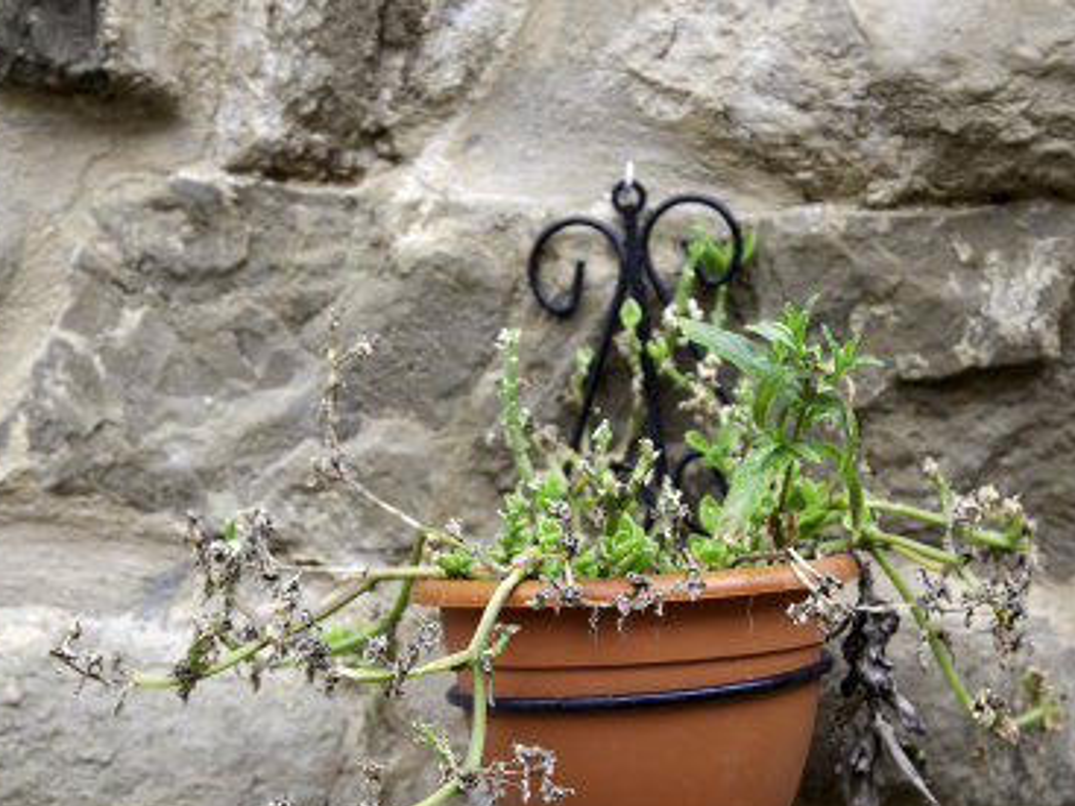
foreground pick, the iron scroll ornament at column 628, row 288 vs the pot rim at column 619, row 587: the pot rim
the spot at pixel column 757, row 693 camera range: 98.4 centimeters
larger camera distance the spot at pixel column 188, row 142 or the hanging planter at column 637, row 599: the spot at pixel column 188, row 142
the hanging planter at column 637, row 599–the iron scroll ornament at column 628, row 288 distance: 20.6 centimeters
